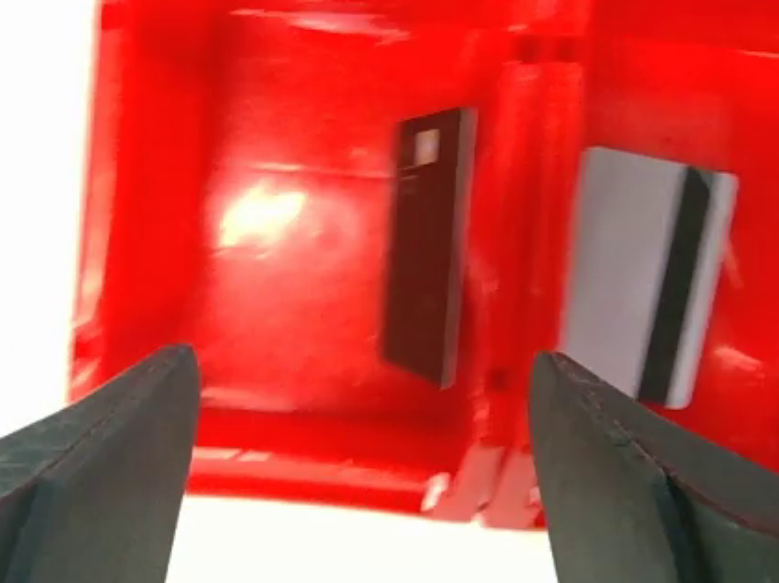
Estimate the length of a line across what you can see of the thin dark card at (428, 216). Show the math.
True size ≈ 8.6 cm
Edges: (416, 375), (436, 112)
Size in pixels = √((436 - 416)² + (375 - 112)²) = 264 px
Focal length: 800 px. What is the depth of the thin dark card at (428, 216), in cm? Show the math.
Distance = focal length · true size / size in pixels = 800 · 8.6 / 264 = 26.1 cm
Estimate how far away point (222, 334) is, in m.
0.294
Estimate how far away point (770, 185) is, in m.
0.288
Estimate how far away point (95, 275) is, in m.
0.216
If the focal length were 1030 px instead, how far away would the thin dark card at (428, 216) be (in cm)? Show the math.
Distance = focal length · true size / size in pixels = 1030 · 8.6 / 264 = 33.6 cm
